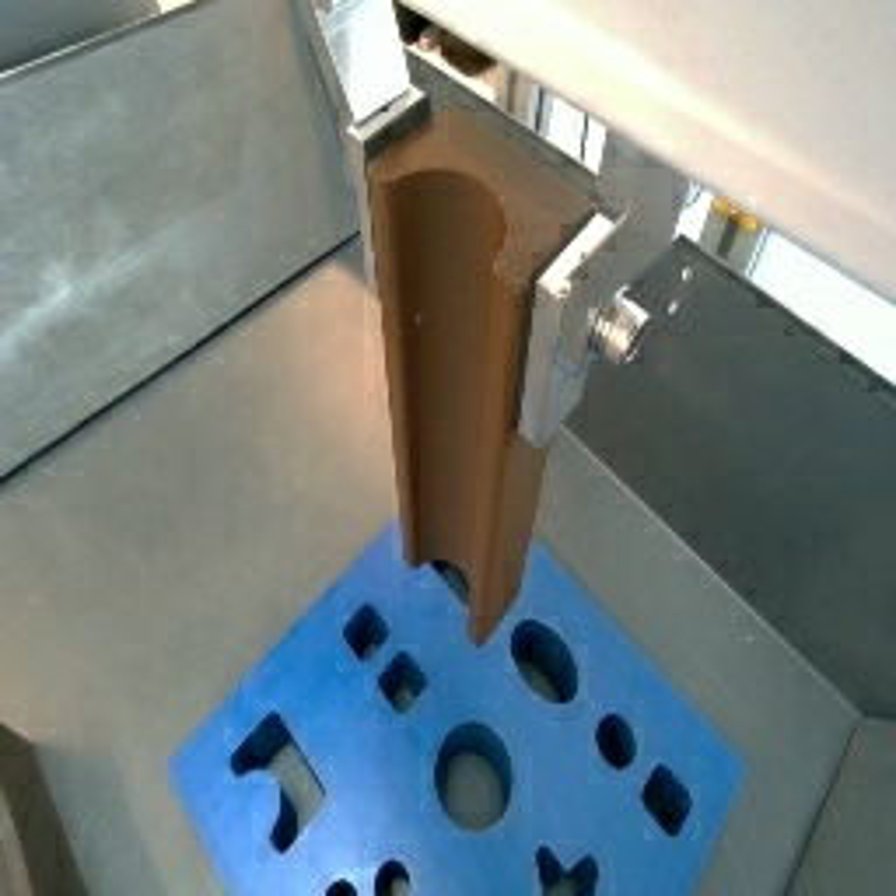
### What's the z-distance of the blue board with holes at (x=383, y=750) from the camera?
approx. 29.7 cm

